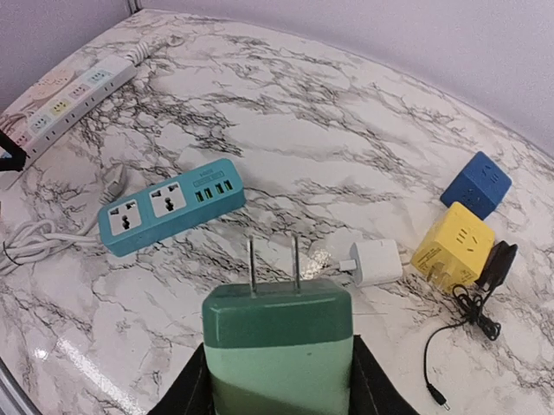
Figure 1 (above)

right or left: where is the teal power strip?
left

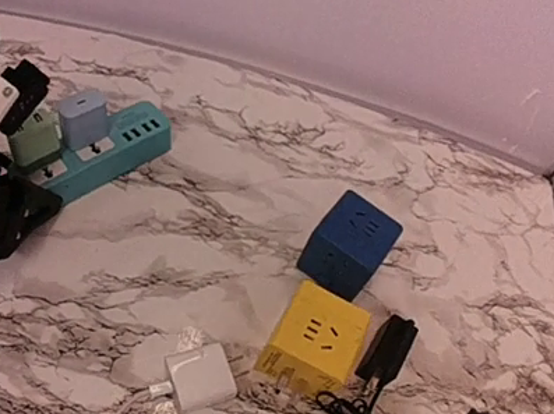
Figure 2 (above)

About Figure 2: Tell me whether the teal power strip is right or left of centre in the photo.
left

